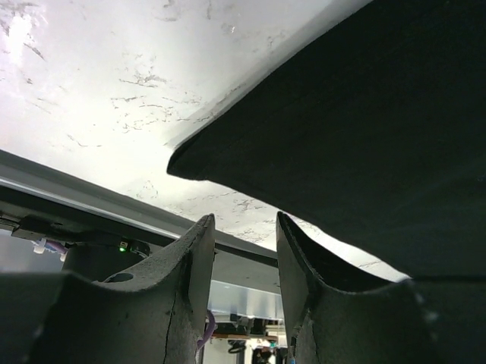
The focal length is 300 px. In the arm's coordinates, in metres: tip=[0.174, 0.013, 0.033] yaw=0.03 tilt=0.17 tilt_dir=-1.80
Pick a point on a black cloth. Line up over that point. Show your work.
Black cloth: at (360, 138)
Spot straight below the gripper: (246, 178)
Error right in the image: about 0.050 m
Error up in the image: about 0.037 m
Image right, in the arm's axes = (cos(yaw), sin(yaw)) = (cos(0.03), sin(0.03)) = (1.000, 0.030)
Image up, in the arm's axes = (-sin(yaw), cos(yaw)) = (-0.030, 1.000)
Move = error right * image right + error up * image up = 0.050 * (1.000, 0.030) + 0.037 * (-0.030, 1.000) = (0.049, 0.038) m
New position = tip + move = (0.174, 0.013) + (0.049, 0.038) = (0.223, 0.051) m
Distance to move = sqrt(0.049^2 + 0.038^2) = 0.062 m
Lined up to begin with (within 0.02 m)? 0.062 >= 0.02, so no
